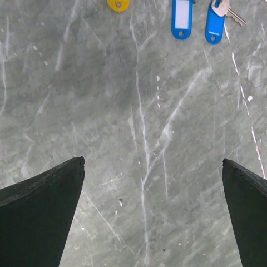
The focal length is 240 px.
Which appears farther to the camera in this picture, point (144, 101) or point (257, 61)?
point (257, 61)

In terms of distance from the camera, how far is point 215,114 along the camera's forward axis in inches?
11.26

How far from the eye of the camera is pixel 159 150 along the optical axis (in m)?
0.276

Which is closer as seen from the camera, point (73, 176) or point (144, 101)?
point (73, 176)

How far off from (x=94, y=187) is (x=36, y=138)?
77mm

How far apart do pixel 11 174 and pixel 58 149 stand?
48 millimetres

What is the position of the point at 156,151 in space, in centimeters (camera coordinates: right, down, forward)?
(2.6, 2.1, 27.5)

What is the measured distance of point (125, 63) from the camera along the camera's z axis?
0.827ft

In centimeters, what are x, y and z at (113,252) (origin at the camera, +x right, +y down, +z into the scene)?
(-2.2, 13.9, 28.2)

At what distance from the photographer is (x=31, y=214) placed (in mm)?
95

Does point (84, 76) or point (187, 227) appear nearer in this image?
point (84, 76)

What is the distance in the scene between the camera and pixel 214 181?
30.1 cm

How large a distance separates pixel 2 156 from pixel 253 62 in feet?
0.980

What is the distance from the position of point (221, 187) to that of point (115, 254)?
0.155m

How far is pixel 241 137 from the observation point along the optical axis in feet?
0.987

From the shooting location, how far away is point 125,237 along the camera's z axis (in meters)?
0.283

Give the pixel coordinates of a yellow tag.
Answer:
(118,5)

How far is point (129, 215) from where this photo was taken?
27.9 centimetres
